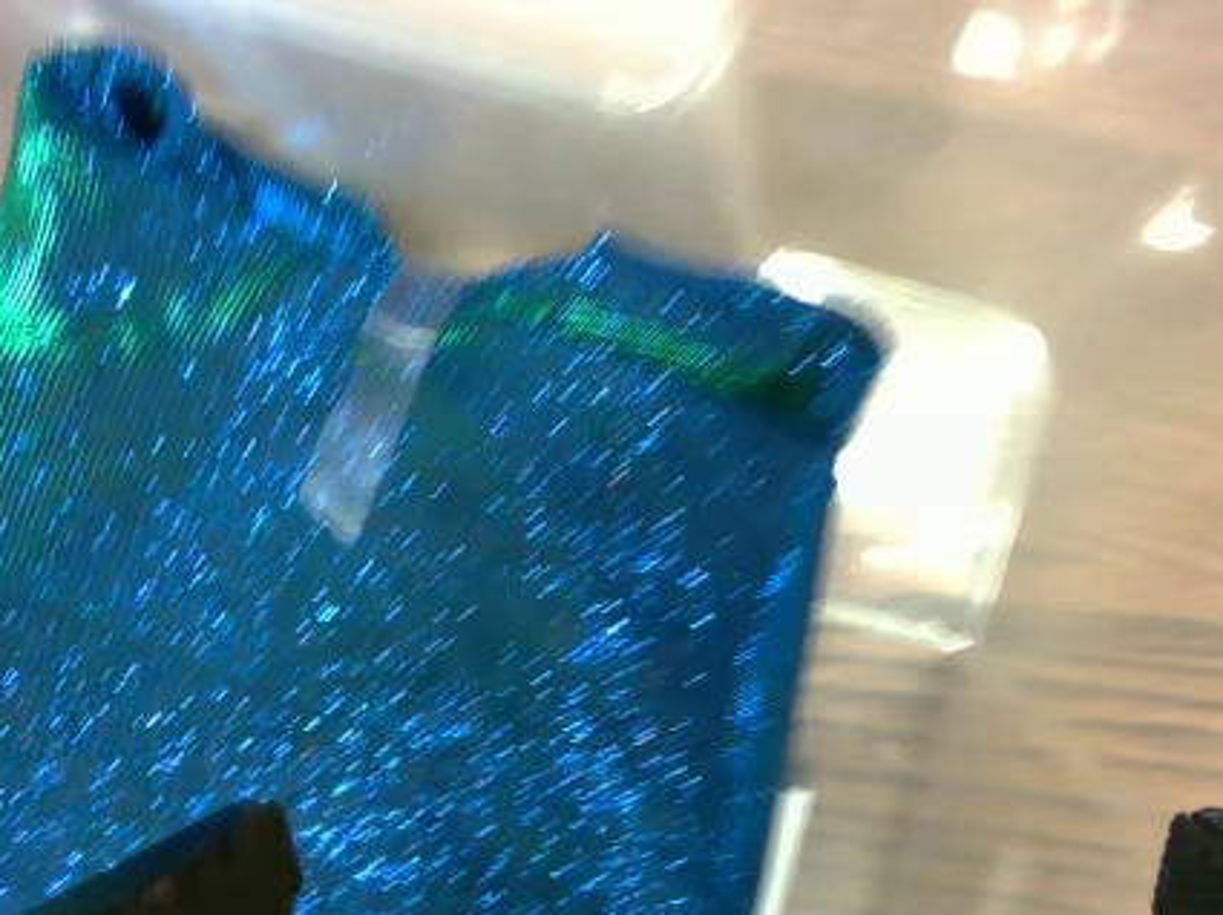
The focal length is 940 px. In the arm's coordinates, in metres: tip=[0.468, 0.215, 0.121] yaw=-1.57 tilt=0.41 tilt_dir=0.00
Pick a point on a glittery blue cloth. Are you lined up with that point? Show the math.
Glittery blue cloth: pixel (493, 677)
Spot straight below the gripper: (728, 652)
Offset right in the image ≈ -0.042 m
Offset up in the image ≈ 0.004 m
Image right, in the arm's axes = (cos(yaw), sin(yaw)) = (cos(-1.57), sin(-1.57)) = (0.001, -1.000)
Image up, in the arm's axes = (-sin(yaw), cos(yaw)) = (1.000, 0.001)
Move = offset right * image right + offset up * image up = -0.042 * (0.001, -1.000) + 0.004 * (1.000, 0.001) = (0.004, 0.042) m
New position = tip + move = (0.468, 0.215) + (0.004, 0.042) = (0.472, 0.257) m
Length of the move = sqrt(0.004^2 + 0.042^2) = 0.042 m
Lined up (within 0.02 m)? 0.042 >= 0.02, so no
